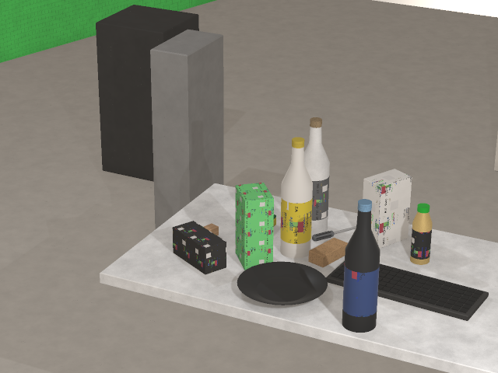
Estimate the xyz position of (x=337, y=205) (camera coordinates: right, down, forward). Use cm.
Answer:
(34.7, 7.5, 490.8)

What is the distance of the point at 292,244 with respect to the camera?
306.0 centimetres

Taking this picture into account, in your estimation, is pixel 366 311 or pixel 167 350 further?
pixel 167 350

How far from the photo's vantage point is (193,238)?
3.013 m

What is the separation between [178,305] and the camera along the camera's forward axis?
13.735 feet

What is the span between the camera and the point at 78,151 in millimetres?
5394

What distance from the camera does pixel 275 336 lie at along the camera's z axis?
13.136ft

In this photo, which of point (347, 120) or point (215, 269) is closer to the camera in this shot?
point (215, 269)

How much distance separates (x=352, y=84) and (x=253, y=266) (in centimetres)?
329.3

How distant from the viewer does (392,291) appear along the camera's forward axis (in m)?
2.891

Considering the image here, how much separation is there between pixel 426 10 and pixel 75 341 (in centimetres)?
406.8

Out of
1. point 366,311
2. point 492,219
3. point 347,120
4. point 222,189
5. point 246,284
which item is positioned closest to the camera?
point 366,311

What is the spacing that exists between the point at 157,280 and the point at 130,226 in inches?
69.93

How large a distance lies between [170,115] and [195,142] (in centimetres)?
14.0

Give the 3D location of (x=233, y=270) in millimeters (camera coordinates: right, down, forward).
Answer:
(-38, 204, 3015)

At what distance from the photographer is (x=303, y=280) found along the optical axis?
116.60 inches

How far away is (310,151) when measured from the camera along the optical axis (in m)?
3.121

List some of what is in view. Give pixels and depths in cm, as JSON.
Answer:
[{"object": "box", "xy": [327, 252], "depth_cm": 303.5}]
